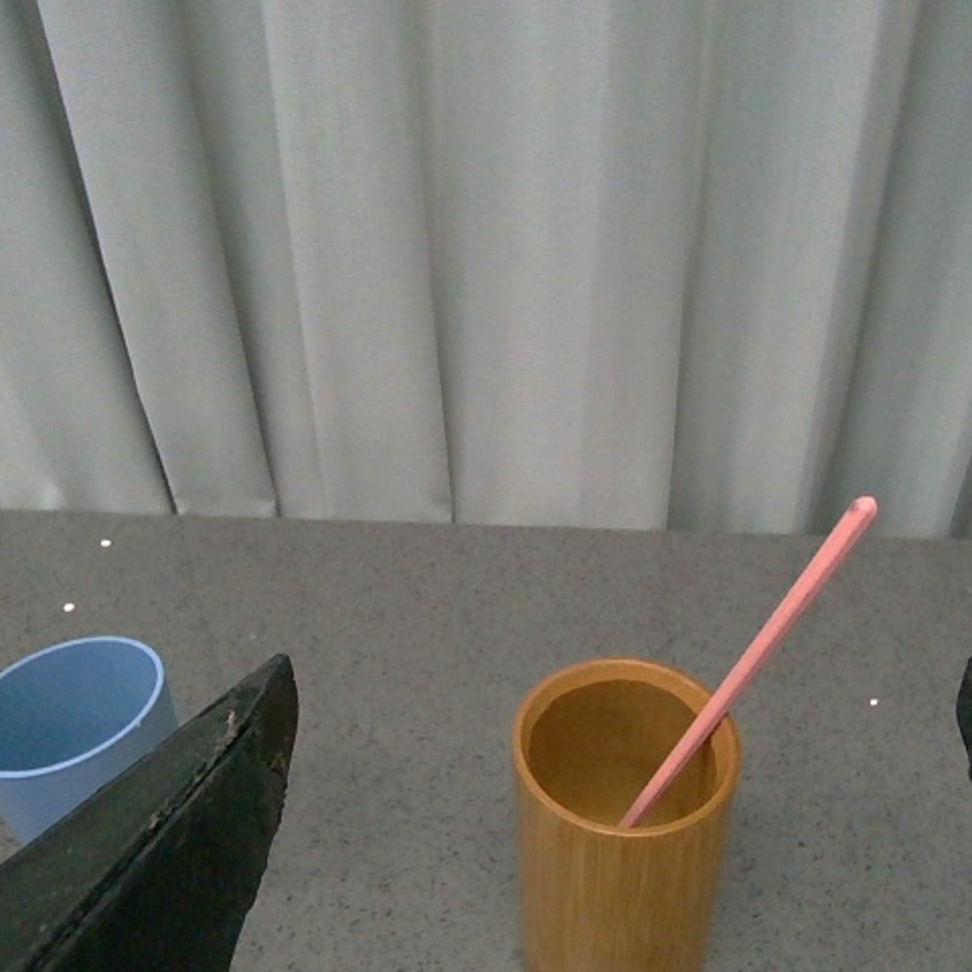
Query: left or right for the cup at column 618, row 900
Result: right
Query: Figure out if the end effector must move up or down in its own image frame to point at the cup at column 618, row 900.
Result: down
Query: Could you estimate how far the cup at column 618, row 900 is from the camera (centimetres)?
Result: 27.4
